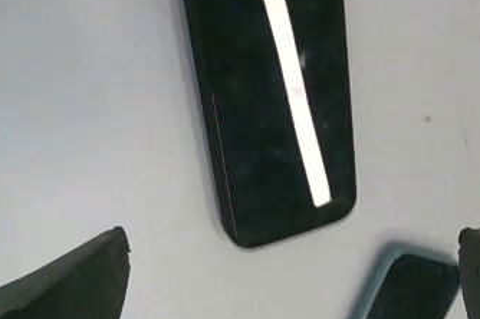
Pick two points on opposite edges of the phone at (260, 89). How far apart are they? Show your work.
Physical size ≈ 7.6 cm
Opposite edges: (200, 99), (348, 77)
Size in pixels = sqrt((348 - 200)^2 + (99 - 77)^2) = 150 px
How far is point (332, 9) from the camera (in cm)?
27.0
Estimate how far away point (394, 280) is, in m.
0.35
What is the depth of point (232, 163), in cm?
27.2
